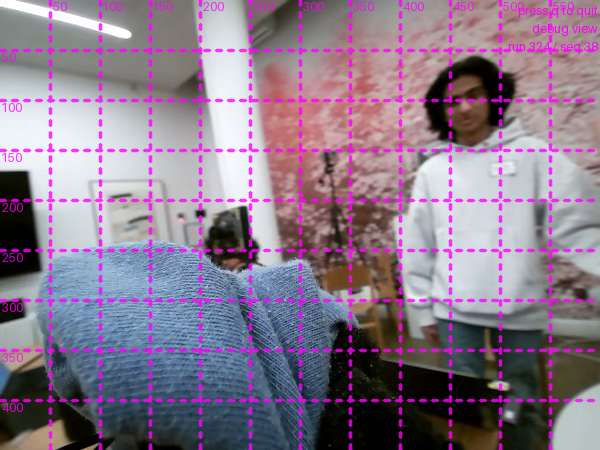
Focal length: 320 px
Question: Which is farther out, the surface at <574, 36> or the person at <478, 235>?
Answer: Checking the surface at <574, 36> against the person at <478, 235>, the farther from the camera turns out to be the surface at <574, 36>.

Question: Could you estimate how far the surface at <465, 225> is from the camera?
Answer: The distance from the camera to the surface at <465, 225> is 1.01 meters.

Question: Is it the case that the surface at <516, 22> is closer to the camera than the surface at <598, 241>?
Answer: nope

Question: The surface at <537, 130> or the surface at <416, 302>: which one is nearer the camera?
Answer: Of the two, the surface at <537, 130> and the surface at <416, 302>, the one nearest the camera is the surface at <416, 302>.

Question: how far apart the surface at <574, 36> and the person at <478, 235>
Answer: As the crow flies, the surface at <574, 36> to the person at <478, 235> is 2.08 meters.

